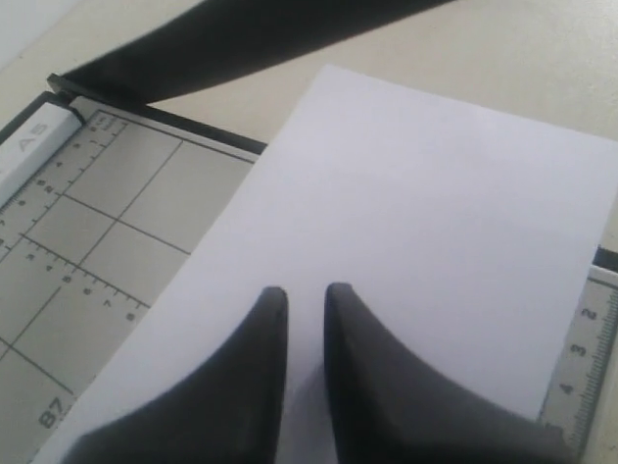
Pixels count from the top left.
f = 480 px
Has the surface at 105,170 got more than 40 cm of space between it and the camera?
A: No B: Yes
A
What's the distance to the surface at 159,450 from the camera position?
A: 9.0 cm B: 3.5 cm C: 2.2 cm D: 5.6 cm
D
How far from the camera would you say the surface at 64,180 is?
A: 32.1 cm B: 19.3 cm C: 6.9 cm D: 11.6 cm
B
